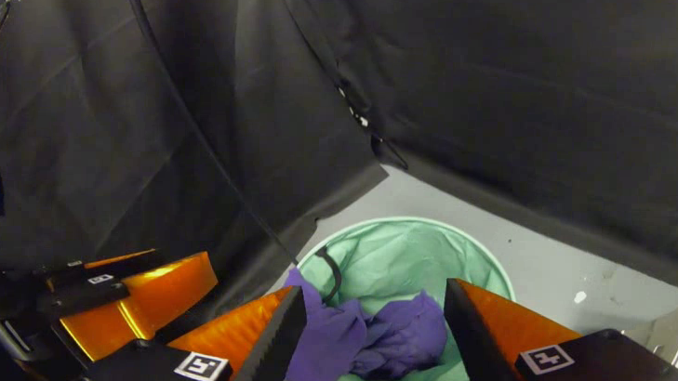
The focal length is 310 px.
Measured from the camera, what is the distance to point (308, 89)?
0.984 metres

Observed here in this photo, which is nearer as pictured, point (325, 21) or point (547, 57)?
point (547, 57)

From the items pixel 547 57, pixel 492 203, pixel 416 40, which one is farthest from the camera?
pixel 492 203

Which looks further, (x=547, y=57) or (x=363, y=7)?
(x=363, y=7)

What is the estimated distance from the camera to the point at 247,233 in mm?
975

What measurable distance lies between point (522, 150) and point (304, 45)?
0.822 metres

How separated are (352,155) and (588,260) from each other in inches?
39.44

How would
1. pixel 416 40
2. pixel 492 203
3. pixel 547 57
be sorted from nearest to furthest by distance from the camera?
pixel 547 57 → pixel 416 40 → pixel 492 203

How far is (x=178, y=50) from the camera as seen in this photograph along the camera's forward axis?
694 mm

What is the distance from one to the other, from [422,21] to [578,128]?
20.51 inches

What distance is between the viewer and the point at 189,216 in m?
0.818

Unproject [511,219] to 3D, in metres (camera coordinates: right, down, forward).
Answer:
(0.602, 0.129, 0.917)

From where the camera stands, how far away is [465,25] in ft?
1.886

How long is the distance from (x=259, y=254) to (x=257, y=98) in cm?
58.7

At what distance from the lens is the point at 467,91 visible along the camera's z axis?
0.734 m

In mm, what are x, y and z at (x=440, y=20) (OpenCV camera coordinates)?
(253, -490, 613)

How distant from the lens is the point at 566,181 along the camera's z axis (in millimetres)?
684

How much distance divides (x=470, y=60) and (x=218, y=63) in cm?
74.7

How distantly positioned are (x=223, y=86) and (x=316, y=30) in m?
0.399

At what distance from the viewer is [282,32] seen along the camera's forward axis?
877 millimetres

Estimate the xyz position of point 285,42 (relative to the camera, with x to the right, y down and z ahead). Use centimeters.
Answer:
(-19.4, -57.1, 89.6)

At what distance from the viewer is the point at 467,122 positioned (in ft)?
2.689

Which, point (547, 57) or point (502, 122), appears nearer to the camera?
point (547, 57)
